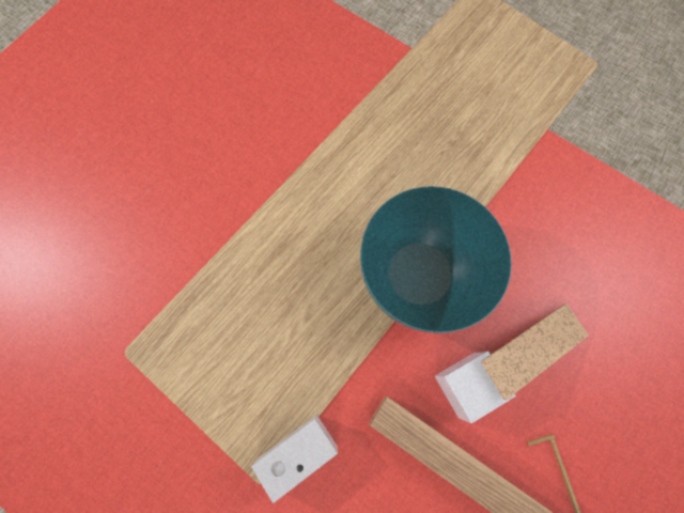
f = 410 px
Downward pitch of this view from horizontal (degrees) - 75 degrees
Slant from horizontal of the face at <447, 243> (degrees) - 44 degrees
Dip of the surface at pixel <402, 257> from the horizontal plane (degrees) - 1 degree
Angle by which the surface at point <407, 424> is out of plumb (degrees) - 90 degrees
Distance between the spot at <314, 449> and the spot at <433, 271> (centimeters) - 23 centimetres
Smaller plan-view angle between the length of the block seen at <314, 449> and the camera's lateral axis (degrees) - 35 degrees
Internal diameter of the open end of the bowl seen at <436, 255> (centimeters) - 15 centimetres
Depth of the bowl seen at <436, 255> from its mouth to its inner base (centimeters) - 8 centimetres
